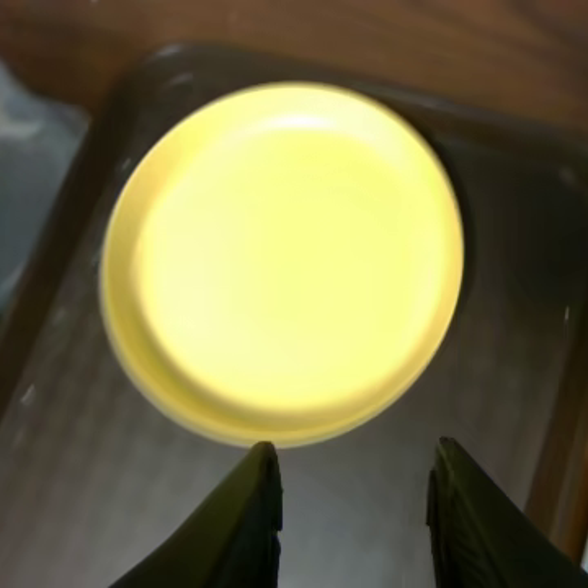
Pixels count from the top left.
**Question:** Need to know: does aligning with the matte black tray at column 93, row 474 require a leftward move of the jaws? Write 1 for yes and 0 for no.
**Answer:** 1

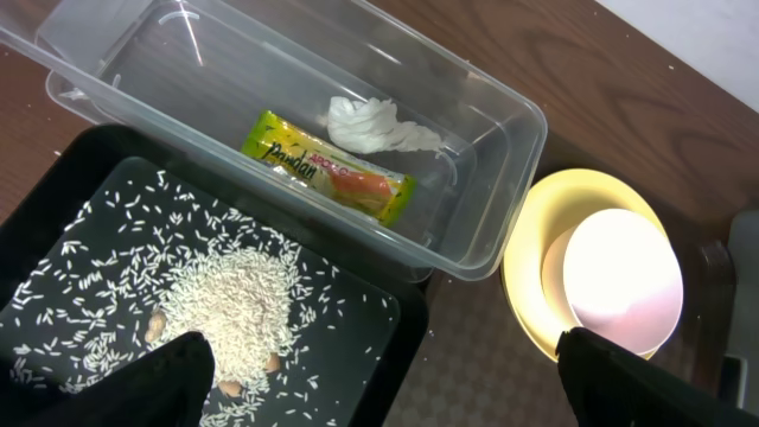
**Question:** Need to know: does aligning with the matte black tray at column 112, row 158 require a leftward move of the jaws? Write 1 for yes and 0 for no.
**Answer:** 1

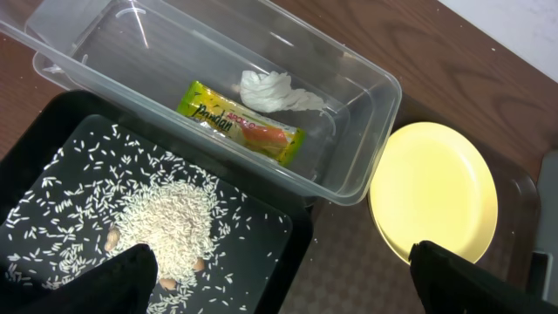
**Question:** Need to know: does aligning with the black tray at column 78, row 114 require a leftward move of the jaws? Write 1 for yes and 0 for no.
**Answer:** 1

